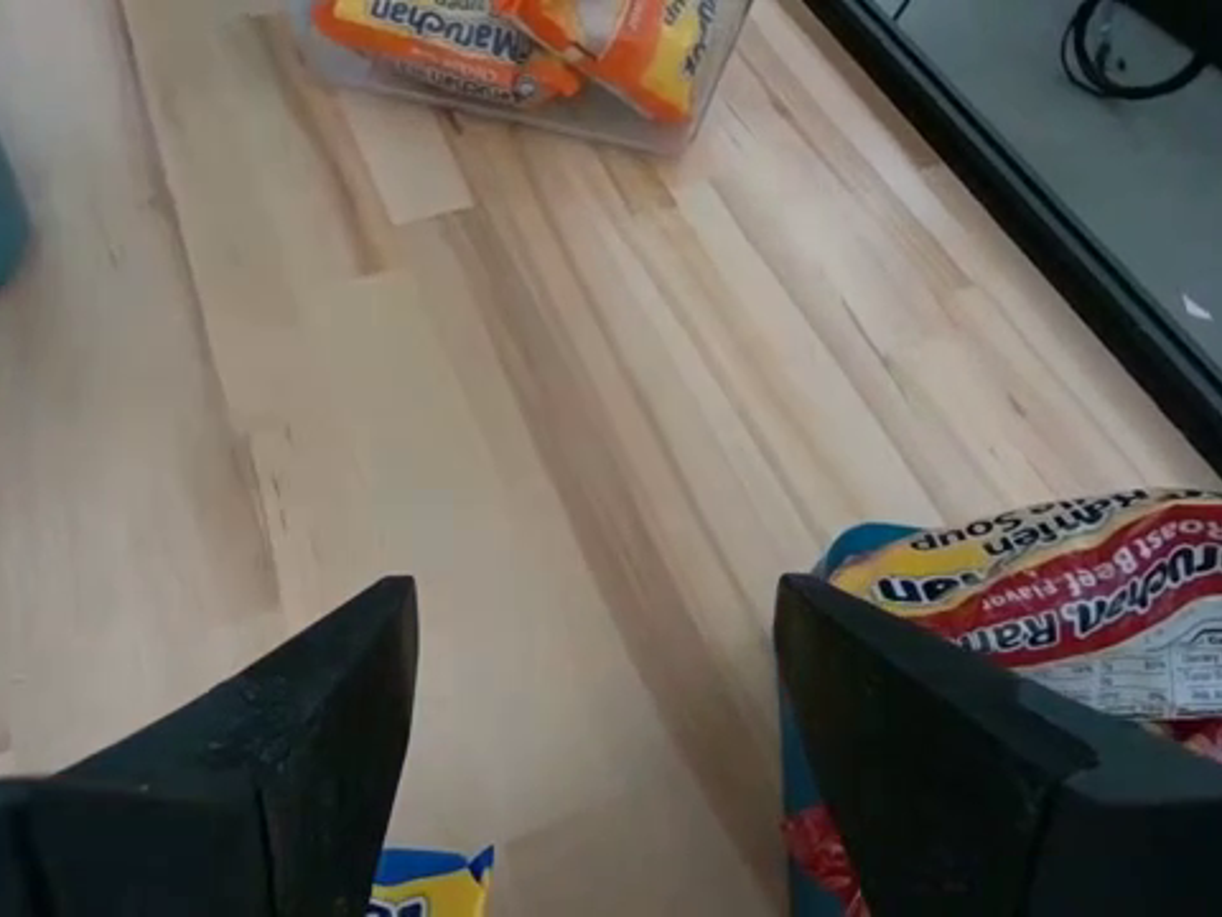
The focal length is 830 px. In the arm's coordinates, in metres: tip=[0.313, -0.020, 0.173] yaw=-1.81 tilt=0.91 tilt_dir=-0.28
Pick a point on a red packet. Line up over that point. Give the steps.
Red packet: pixel (1146, 612)
Spot straight below the gripper: (534, 815)
Offset right in the picture ≈ 0.130 m
Offset up in the picture ≈ 0.025 m
Picture right, in the arm's axes = (cos(yaw), sin(yaw)) = (cos(-1.81), sin(-1.81)) = (-0.237, -0.972)
Picture up, in the arm's axes = (-sin(yaw), cos(yaw)) = (0.972, -0.237)
Move = offset right × picture right + offset up × picture up = 0.130 × (-0.237, -0.972) + 0.025 × (0.972, -0.237) = (-0.007, -0.132) m
New position = tip + move = (0.313, -0.020) + (-0.007, -0.132) = (0.306, -0.152) m
Length of the move = √((-0.007)² + (-0.132)²) = 0.132 m
Already lined up (within 0.02 m)? 0.132 ≥ 0.02, so no
